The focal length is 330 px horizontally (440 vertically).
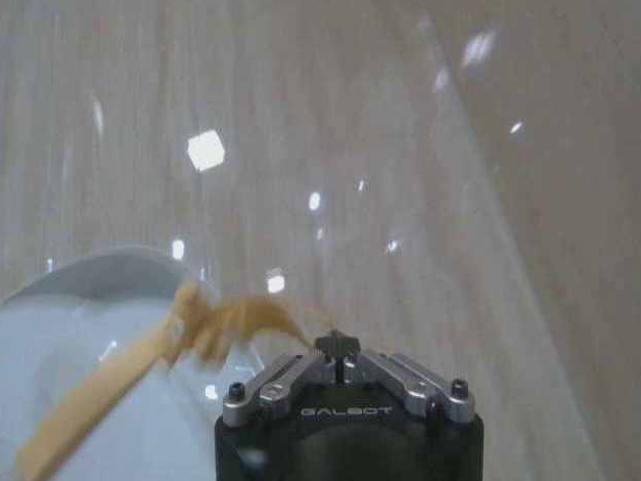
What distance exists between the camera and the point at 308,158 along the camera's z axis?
386 mm

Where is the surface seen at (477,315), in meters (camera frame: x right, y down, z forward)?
(0.163, 0.058, 0.338)

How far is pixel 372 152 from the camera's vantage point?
387 millimetres

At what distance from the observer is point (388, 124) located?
396 millimetres

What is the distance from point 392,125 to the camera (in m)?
0.396

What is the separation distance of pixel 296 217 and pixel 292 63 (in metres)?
0.163

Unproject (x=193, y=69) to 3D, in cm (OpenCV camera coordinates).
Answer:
(-16.5, -16.8, 43.1)

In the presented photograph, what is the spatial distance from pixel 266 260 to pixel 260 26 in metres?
0.252

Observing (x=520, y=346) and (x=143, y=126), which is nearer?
(x=520, y=346)

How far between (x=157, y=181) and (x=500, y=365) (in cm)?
40.1

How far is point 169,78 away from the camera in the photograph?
428 millimetres

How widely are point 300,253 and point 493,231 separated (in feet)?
0.699

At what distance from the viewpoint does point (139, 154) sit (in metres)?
0.398

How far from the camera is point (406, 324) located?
335mm

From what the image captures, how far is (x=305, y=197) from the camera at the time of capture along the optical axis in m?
0.373

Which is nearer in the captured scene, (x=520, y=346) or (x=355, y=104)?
(x=520, y=346)

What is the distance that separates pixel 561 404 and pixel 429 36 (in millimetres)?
352

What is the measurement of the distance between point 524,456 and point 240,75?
446 mm

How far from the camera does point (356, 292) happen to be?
343 mm

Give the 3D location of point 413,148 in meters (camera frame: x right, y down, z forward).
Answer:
(0.109, -0.081, 0.387)

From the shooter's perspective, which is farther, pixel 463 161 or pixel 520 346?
pixel 463 161
